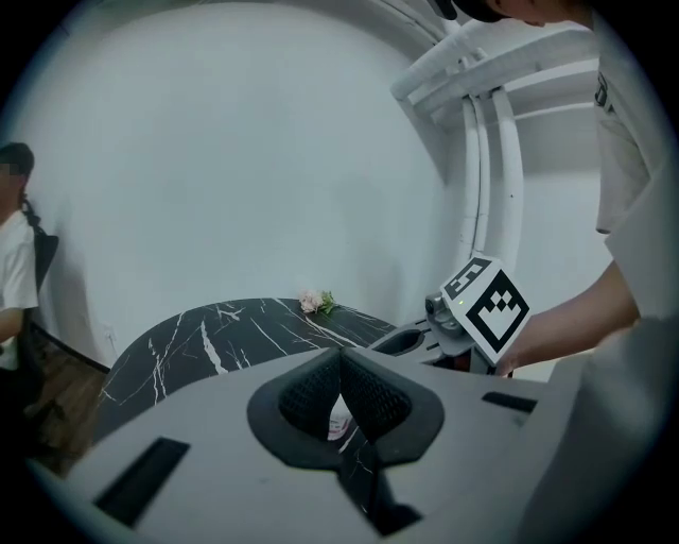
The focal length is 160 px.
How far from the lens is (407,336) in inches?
7.63

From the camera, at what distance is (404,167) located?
825mm

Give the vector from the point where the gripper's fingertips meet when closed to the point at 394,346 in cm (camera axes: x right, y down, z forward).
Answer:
(6.4, 4.7, 8.6)

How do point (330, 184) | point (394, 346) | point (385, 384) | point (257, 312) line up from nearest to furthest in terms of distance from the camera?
point (385, 384)
point (394, 346)
point (257, 312)
point (330, 184)

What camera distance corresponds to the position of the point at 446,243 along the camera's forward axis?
3.521ft

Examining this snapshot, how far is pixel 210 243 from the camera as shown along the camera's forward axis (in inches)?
21.28

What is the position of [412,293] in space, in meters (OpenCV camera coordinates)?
(0.484, 0.150, 1.020)

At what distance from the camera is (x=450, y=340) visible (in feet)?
0.414

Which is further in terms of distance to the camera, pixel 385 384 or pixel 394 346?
pixel 394 346

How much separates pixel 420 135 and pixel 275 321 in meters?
1.385

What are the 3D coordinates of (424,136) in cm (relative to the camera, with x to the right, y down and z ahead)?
(59.6, -95.0, 85.2)

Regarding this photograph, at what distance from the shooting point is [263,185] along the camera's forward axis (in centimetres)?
57.8

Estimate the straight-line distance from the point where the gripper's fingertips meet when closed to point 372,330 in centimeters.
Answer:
51.6

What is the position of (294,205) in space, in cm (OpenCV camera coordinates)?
(-19.5, -28.2, 64.4)

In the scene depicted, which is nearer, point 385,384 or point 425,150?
point 385,384

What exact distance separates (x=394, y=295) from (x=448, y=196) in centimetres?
86.9

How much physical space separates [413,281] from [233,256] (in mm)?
1013

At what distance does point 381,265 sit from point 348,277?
0.210 meters

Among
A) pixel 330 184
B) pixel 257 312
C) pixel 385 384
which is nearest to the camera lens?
pixel 385 384

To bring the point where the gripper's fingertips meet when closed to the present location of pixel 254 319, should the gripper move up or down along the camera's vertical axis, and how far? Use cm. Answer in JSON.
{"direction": "down", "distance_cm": 10.4}

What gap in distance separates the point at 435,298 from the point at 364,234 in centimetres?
66.7

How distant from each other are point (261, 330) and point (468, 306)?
1.594 ft

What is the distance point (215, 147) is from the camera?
462 millimetres

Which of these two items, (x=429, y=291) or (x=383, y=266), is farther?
(x=429, y=291)

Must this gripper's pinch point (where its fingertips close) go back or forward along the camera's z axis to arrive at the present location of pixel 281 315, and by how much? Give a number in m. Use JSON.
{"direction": "forward", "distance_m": 0.452}

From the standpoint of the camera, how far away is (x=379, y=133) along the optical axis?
0.722 metres

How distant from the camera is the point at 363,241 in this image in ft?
2.639
